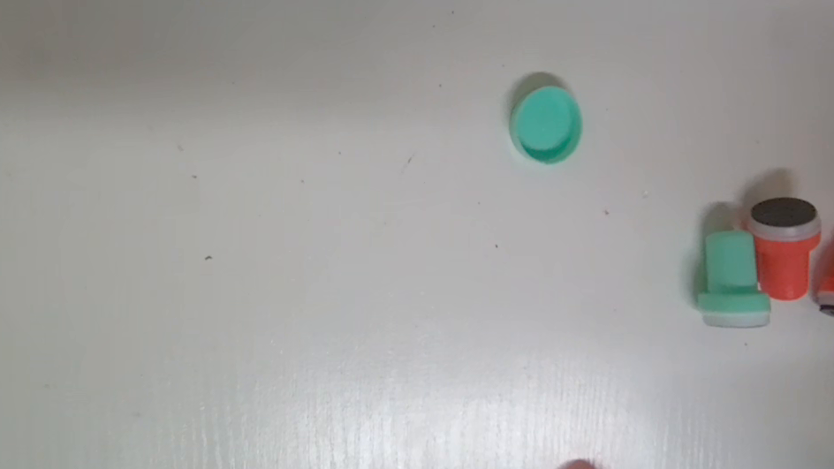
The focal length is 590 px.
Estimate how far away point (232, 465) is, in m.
0.211
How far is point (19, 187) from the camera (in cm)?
18.5
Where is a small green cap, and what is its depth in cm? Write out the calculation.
Location: (545, 114)
Opposite edges: (511, 124), (581, 124)
Size in the image = 581 - 511 = 70 px
Real size: about 2.7 cm
Depth = focal length * real size / size in the image = 590 * 2.7 / 70 = 22.8 cm
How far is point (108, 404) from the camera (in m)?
0.198
